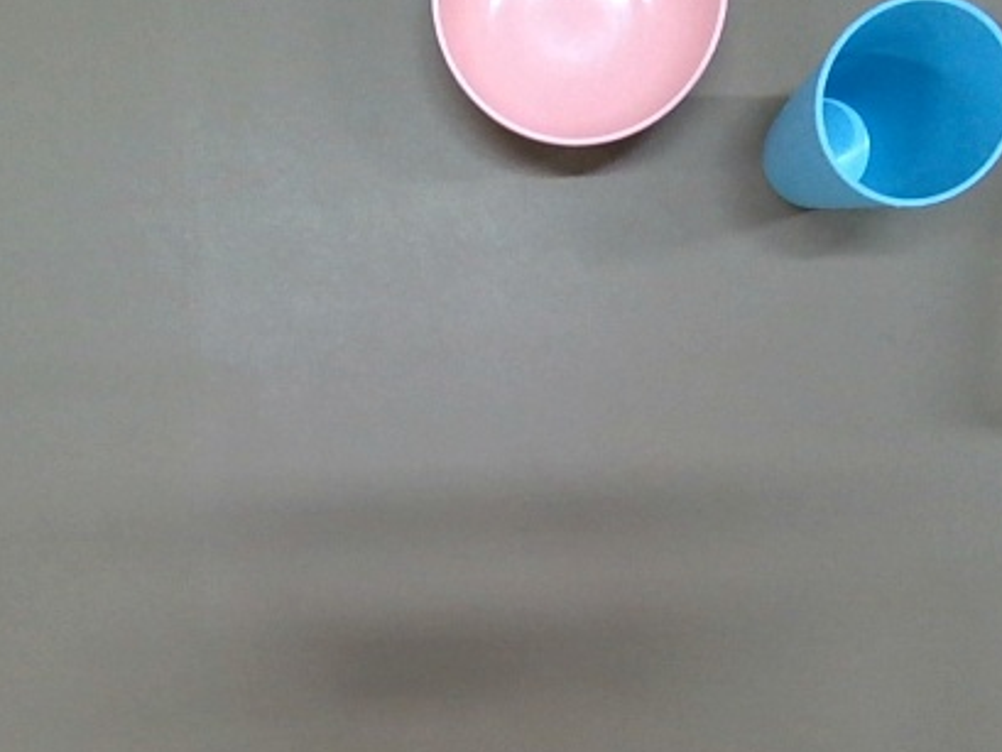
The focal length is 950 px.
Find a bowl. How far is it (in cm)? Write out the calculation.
Pixel: (579, 13)
Opposite edges: (434, 25), (721, 25)
Size in pixels = 721 − 434 = 287 px
Physical size ≈ 13.2 cm
Distance from the camera = focal length × physical size ÷ size in pixels = 950 × 13.2 ÷ 287 = 43.7 cm
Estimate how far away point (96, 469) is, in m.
0.524
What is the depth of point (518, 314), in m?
0.505
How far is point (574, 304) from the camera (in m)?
0.504
